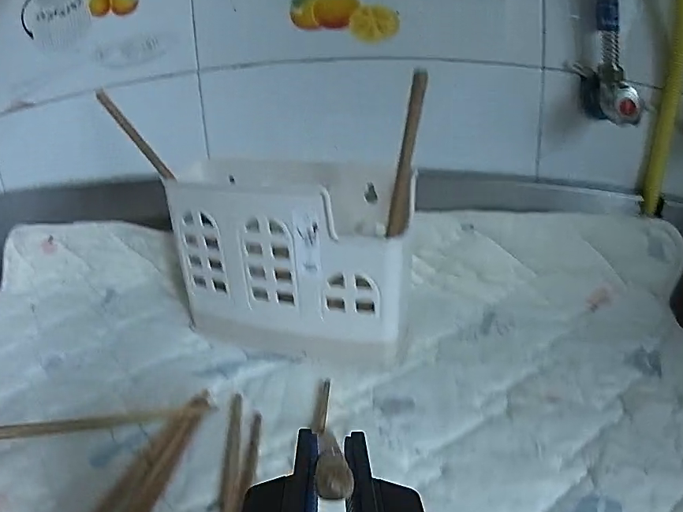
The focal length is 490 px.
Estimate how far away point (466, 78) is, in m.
0.386
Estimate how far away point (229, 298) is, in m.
0.390
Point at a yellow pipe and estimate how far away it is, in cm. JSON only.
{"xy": [678, 56], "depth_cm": 29.6}
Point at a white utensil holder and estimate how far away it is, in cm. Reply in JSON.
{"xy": [288, 259], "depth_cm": 34.9}
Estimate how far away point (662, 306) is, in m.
0.414
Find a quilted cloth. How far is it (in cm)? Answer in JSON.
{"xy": [551, 412], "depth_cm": 31.5}
